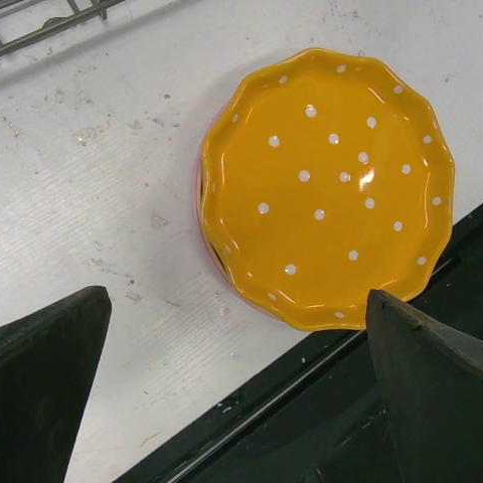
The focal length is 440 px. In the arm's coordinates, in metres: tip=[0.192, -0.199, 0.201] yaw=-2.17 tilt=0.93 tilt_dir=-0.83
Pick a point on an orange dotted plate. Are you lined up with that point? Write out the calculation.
Orange dotted plate: pixel (326, 173)
Spot straight below the gripper: (172, 270)
Error right in the picture ≈ 0.103 m
Error up in the picture ≈ 0.072 m
Picture right, in the arm's axes = (cos(yaw), sin(yaw)) = (cos(-2.17), sin(-2.17)) = (-0.564, -0.826)
Picture up, in the arm's axes = (-sin(yaw), cos(yaw)) = (0.826, -0.564)
Move = error right × picture right + error up × picture up = 0.103 × (-0.564, -0.826) + 0.072 × (0.826, -0.564) = (0.001, -0.126) m
New position = tip + move = (0.192, -0.199) + (0.001, -0.126) = (0.193, -0.325) m
Distance to move = √(0.001² + (-0.126)²) = 0.126 m
Lined up (within 0.02 m)? 0.126 ≥ 0.02, so no
